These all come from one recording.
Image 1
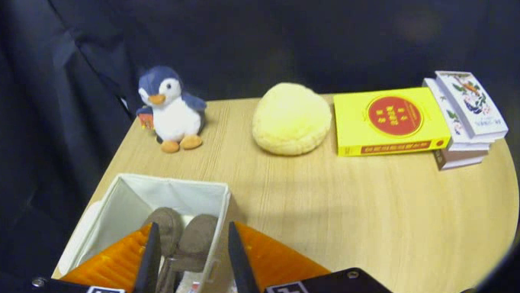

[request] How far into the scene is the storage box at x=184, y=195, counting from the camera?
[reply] 0.358 m
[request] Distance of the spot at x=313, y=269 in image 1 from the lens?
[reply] 0.102 m
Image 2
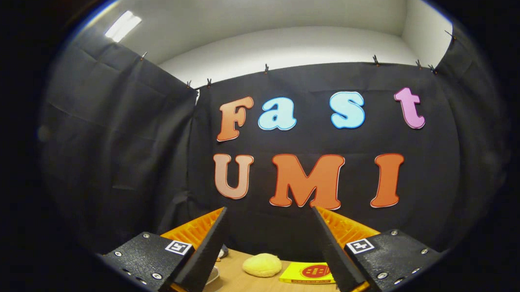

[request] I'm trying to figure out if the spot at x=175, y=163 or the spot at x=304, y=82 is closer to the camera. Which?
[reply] The spot at x=304, y=82
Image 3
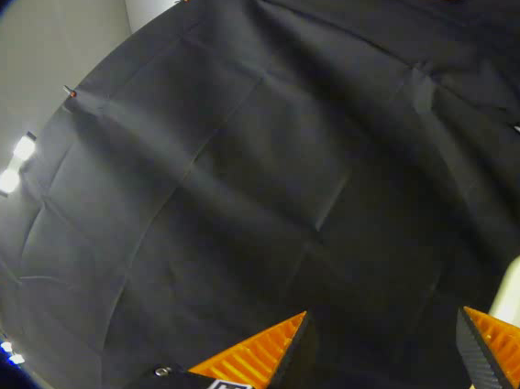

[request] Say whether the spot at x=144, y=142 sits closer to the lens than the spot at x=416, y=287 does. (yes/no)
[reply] No
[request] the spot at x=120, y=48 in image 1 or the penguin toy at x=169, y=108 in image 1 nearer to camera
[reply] The penguin toy at x=169, y=108 in image 1
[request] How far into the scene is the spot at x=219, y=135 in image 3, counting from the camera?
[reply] 0.874 m
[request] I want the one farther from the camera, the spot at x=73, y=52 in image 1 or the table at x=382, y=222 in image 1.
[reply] The spot at x=73, y=52 in image 1
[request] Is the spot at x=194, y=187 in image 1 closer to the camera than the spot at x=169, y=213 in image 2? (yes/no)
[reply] Yes
